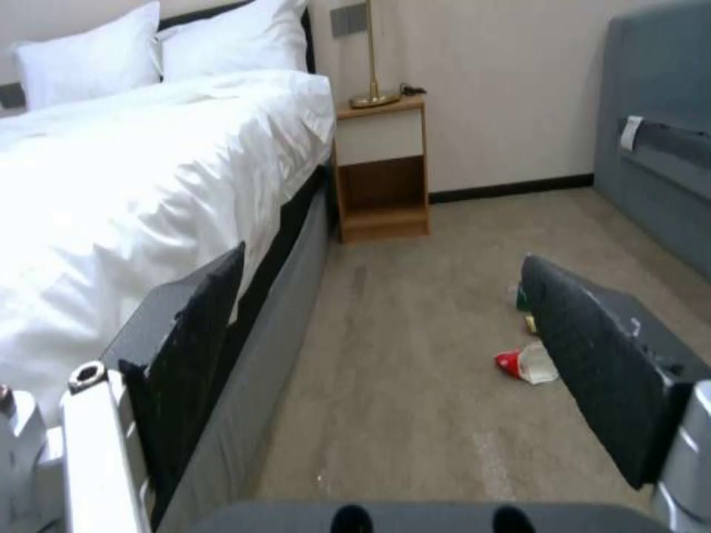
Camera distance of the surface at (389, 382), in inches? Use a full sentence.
From the viewpoint of this photo, the surface at (389, 382) is 37.7 inches away.
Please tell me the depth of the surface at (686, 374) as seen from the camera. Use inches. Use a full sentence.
From the viewpoint of this photo, the surface at (686, 374) is 3.2 inches away.
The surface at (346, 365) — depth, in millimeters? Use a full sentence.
In this image, the depth of the surface at (346, 365) is roughly 1030 millimeters.
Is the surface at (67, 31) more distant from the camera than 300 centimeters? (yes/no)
no
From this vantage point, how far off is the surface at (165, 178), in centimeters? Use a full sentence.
The depth of the surface at (165, 178) is 52.1 centimeters.
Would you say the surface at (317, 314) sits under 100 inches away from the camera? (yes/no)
yes
